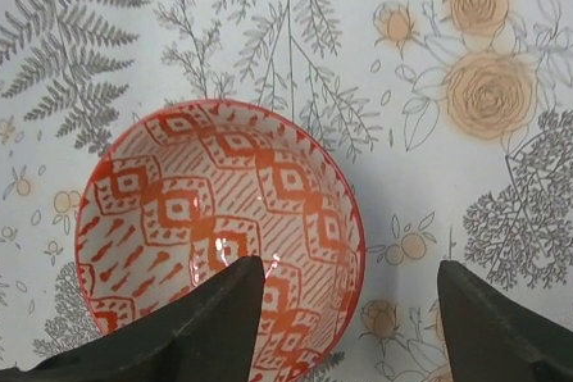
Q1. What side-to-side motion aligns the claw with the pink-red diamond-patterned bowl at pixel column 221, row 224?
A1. My estimate is 62 millimeters to the left.

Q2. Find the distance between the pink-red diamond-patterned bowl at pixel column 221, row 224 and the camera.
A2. I'd estimate 240 millimeters.

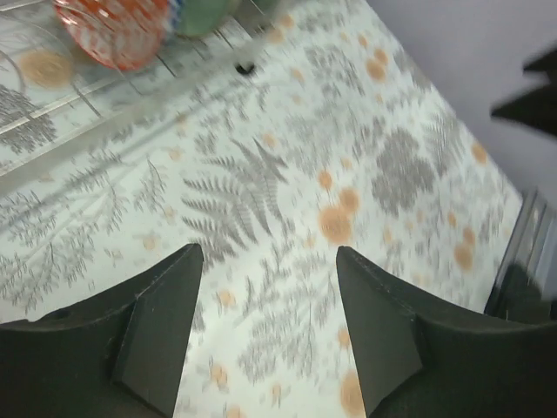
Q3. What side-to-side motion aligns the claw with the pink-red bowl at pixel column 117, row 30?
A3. My estimate is 124 millimeters to the left.

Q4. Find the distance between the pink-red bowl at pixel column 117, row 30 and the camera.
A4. I'd estimate 273 millimeters.

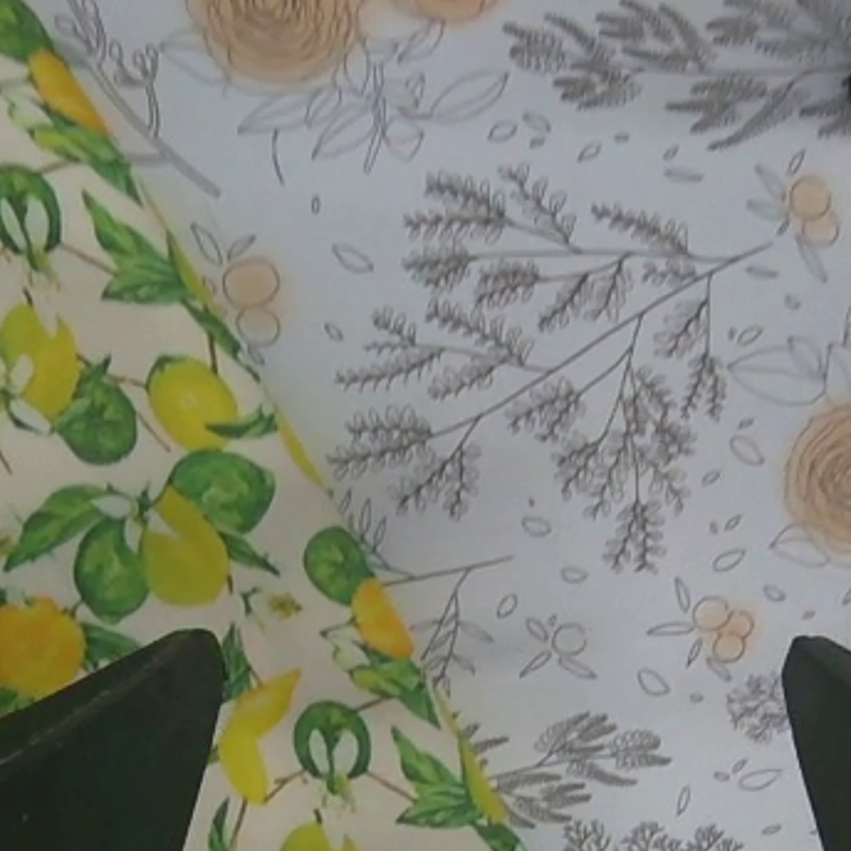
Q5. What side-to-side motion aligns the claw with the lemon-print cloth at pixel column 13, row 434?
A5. My estimate is 110 millimeters to the left.

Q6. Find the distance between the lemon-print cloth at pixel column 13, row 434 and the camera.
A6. I'd estimate 215 millimeters.

